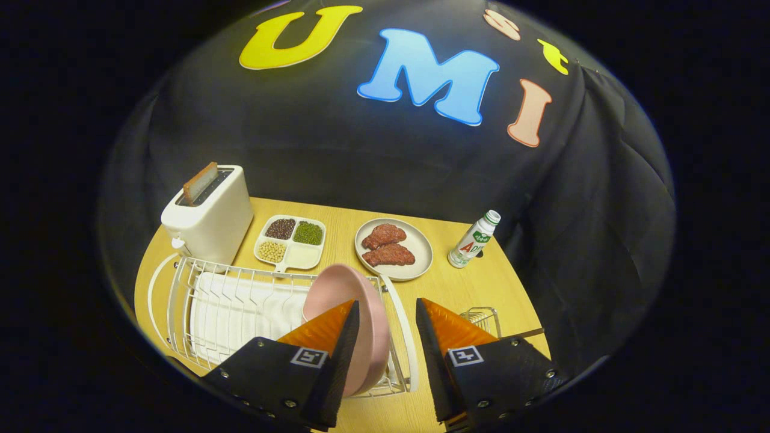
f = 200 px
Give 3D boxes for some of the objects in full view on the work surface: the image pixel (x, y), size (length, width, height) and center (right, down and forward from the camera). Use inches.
1. white divided tray: [297, 255]; [6.4, 4.8, 0.7]; [-8.5, 3.1, 15.0] in

